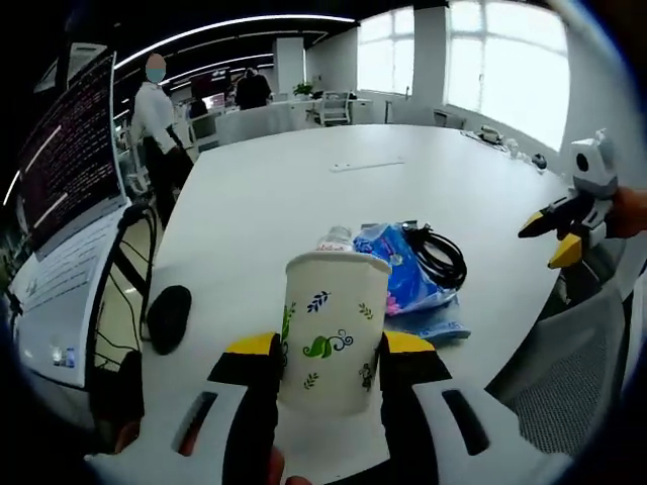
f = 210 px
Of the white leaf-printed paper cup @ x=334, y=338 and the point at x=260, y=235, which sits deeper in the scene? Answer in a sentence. That would be the point at x=260, y=235.
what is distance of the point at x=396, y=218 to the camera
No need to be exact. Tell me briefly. 39 cm.
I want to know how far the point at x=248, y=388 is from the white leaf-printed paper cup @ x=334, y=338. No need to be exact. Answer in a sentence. I get 4 cm.
